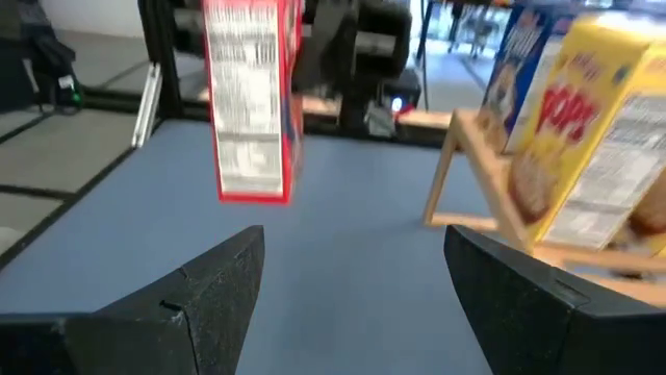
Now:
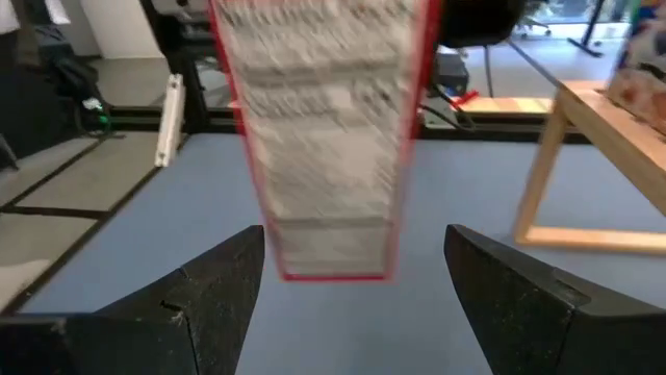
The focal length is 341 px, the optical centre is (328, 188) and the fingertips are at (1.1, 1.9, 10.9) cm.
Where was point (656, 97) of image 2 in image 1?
[495, 129]
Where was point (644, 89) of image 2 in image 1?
[491, 122]
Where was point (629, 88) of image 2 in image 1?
[485, 119]
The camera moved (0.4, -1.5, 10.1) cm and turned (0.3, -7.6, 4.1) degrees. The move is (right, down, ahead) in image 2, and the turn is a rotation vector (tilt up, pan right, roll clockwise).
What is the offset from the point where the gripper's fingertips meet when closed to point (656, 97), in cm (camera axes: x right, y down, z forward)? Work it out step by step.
In image 1: (495, 129)
Lens distortion: small
With the camera's turn undone = (495, 129) rotated by (-0.3, 7.6, -4.1) degrees = (550, 112)
Shift in x = 550 - 656 = -106 px
Pixels from centre = 550 - 328 = 222 px
Depth = (focal length * move right - pixels from centre * move ahead) / shift = (341 * 0.4 - 222 * 10.1) / (-106) = (136.4 - 2242.2) / (-106) = -2105.8 / (-106) = 19.9 cm
Right of the camera: about 19.4 cm
Down from the camera: about -5.3 cm
Offset = (right, down, depth) - fingertips = (19.4, -5.3, 19.9) - (1.1, 1.9, 10.9) = (18.3, -7.2, 9.0) cm
Between the fingers? no
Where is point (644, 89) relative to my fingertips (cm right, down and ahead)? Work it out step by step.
In image 1: (491, 122)
Lens distortion: small
With the camera's turn undone = (491, 122) rotated by (-0.3, 7.6, -4.1) degrees = (545, 105)
Shift in x = 545 - 644 = -99 px
Pixels from centre = 545 - 328 = 217 px
Depth = (focal length * move right - pixels from centre * move ahead) / shift = (341 * 0.4 - 217 * 10.1) / (-99) = (136.4 - 2191.7) / (-99) = -2055.3 / (-99) = 20.8 cm
Right of the camera: about 19.6 cm
Down from the camera: about -6.1 cm
Offset = (right, down, depth) - fingertips = (19.6, -6.1, 20.8) - (1.1, 1.9, 10.9) = (18.5, -8.0, 9.9) cm
Between the fingers? no
